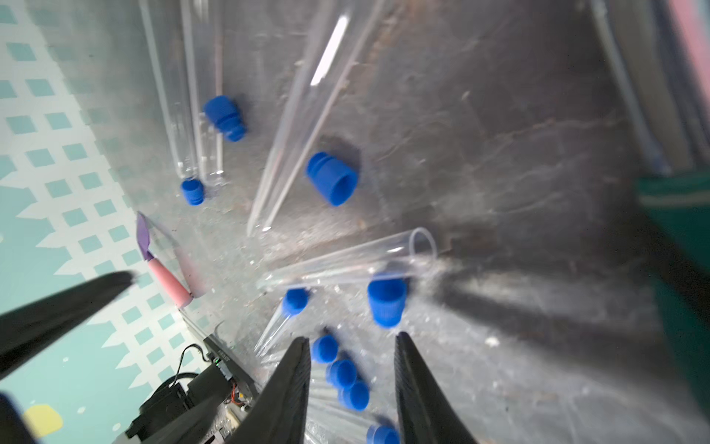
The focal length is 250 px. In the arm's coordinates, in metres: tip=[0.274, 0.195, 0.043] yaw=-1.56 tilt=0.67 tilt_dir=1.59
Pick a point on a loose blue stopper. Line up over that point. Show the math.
Loose blue stopper: pixel (385, 301)
Where the gripper would land: (381, 320)
Gap right in the image ≈ 0.002 m
Gap up in the image ≈ 0.012 m
Image right, in the arm's axes = (cos(yaw), sin(yaw)) = (cos(-1.56), sin(-1.56)) = (0.011, -1.000)
Image up, in the arm's axes = (-sin(yaw), cos(yaw)) = (1.000, 0.011)
Move = gap right × image right + gap up × image up = 0.002 × (0.011, -1.000) + 0.012 × (1.000, 0.011) = (0.012, -0.002) m
Goal = tip + move = (0.274, 0.195) + (0.012, -0.002) = (0.286, 0.193) m
Length of the move = √(0.012² + (-0.002)²) = 0.012 m
Lined up before the move (within 0.02 m)? 0.012 < 0.02, so yes
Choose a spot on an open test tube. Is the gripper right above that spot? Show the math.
Open test tube: pixel (345, 265)
Where the gripper would land: (381, 320)
Gap right in the image ≈ -0.031 m
Gap up in the image ≈ 0.006 m
Image right, in the arm's axes = (cos(yaw), sin(yaw)) = (cos(-1.56), sin(-1.56)) = (0.011, -1.000)
Image up, in the arm's axes = (-sin(yaw), cos(yaw)) = (1.000, 0.011)
Move = gap right × image right + gap up × image up = -0.031 × (0.011, -1.000) + 0.006 × (1.000, 0.011) = (0.006, 0.031) m
Goal = tip + move = (0.274, 0.195) + (0.006, 0.031) = (0.280, 0.226) m
Length of the move = √(0.006² + 0.031²) = 0.032 m
Lined up (within 0.02 m)? 0.032 ≥ 0.02, so no
